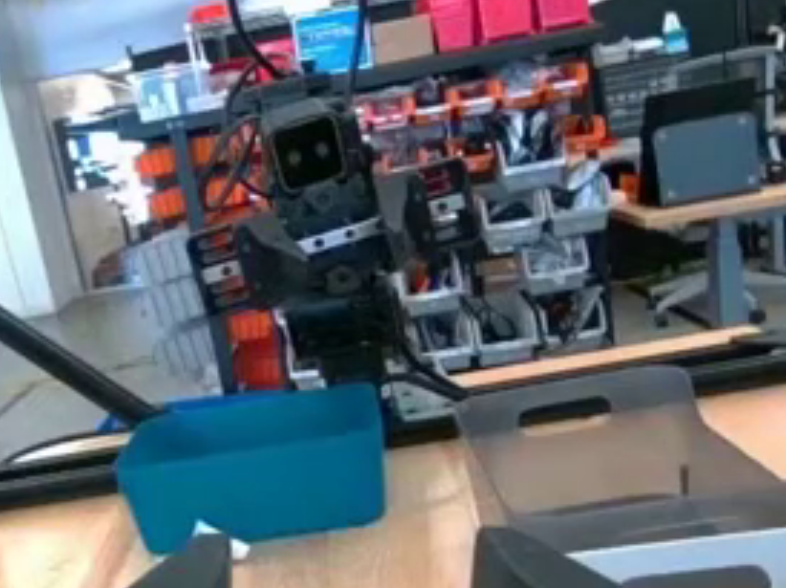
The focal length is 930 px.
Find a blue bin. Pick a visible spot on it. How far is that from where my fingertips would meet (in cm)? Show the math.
Where the fingertips would meet: at (353, 566), depth ≈ 10.9 cm
Blue bin: at (265, 468), depth ≈ 61.4 cm
Ahead = object depth - fingertip depth = 61.4 - 10.9 = 50.5 cm
Right of the fingertips ≈ -0.9 cm
Down from the fingertips ≈ 2.1 cm
Total distance = √(ahead² + right² + down²) = √(50.5² + (-0.9)² + 2.1²) = 50.6 cm
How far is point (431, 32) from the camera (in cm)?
207.5
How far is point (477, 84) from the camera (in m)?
2.09
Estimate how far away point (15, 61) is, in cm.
451.2
